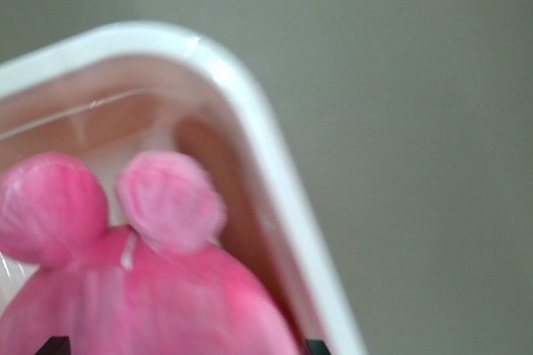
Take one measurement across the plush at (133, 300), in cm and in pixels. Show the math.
Actual size ≈ 12.3 cm
Opposite edges: (12, 300), (271, 300)
Size in the image = 271 - 12 = 259 px
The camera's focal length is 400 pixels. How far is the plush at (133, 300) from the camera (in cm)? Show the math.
Distance = focal length · actual size / size in the image = 400 · 12.3 / 259 = 19.0 cm
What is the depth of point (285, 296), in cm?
27.4
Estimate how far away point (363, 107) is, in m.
0.325
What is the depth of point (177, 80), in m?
0.196
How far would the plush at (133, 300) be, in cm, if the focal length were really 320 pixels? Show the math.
Distance = focal length · actual size / size in the image = 320 · 12.3 / 259 = 15.2 cm
